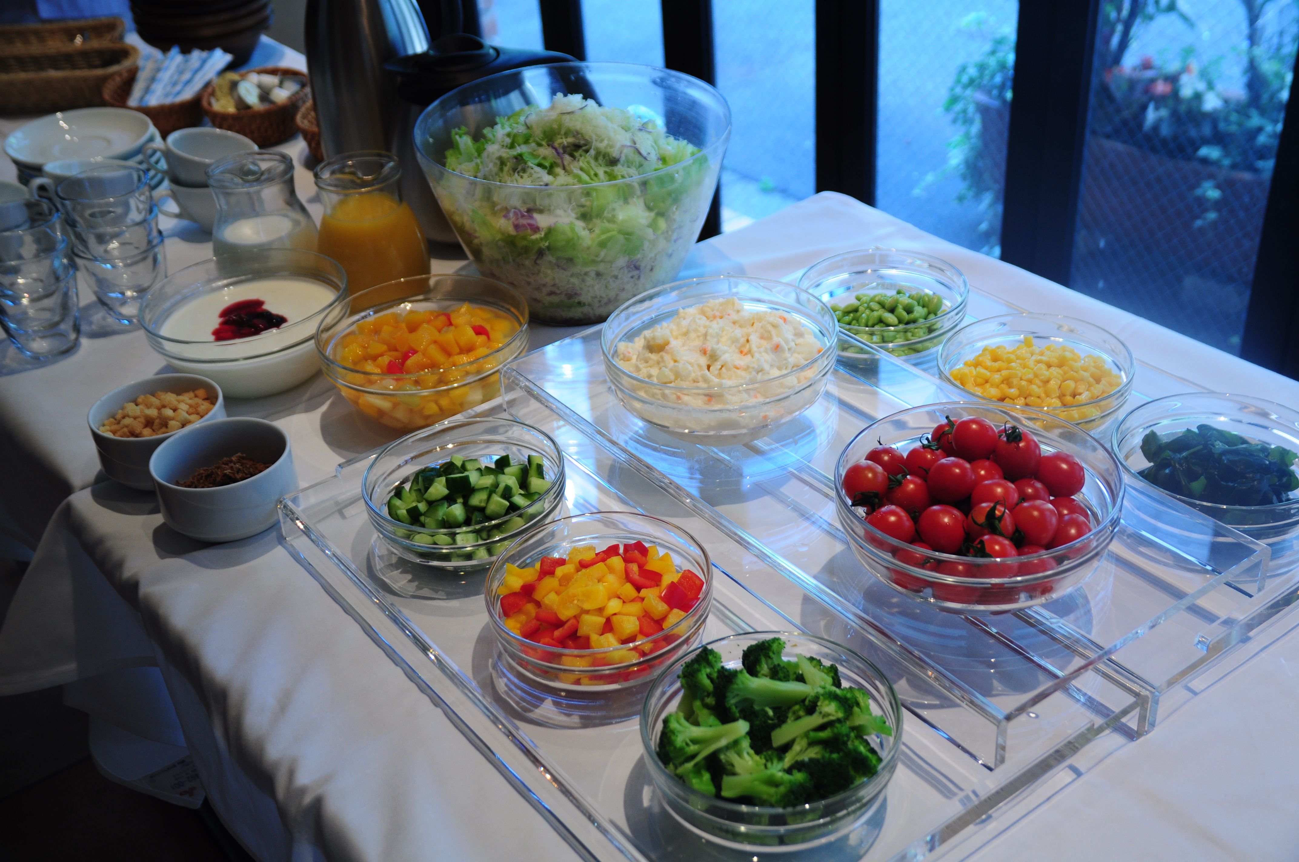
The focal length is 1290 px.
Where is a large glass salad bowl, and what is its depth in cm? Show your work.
Location: (576, 179)
Edges: (430, 185), (716, 174)
Size in pixels = sqrt((716 - 430)^2 + (185 - 174)^2) = 286 px
Actual size: about 24.7 cm
Distance from the camera = focal length * actual size / size in pixels = 1290 * 24.7 / 286 = 111.4 cm
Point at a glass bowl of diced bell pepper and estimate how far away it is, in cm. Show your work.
Location: (598, 603)
Edges: (494, 629), (709, 569)
Size in pixels = sqrt((709 - 494)^2 + (629 - 569)^2) = 223 px
Actual size: about 13.6 cm
Distance from the camera = focal length * actual size / size in pixels = 1290 * 13.6 / 223 = 78.7 cm
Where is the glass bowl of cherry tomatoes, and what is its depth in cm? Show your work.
Location: (978, 504)
Edges: (838, 494), (1119, 514)
Size in pixels = sqrt((1119 - 838)^2 + (514 - 494)^2) = 282 px
Actual size: about 17.1 cm
Distance from the camera = focal length * actual size / size in pixels = 1290 * 17.1 / 282 = 78.2 cm
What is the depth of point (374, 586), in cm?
87.2
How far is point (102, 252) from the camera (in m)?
1.204
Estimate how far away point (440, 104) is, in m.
1.220
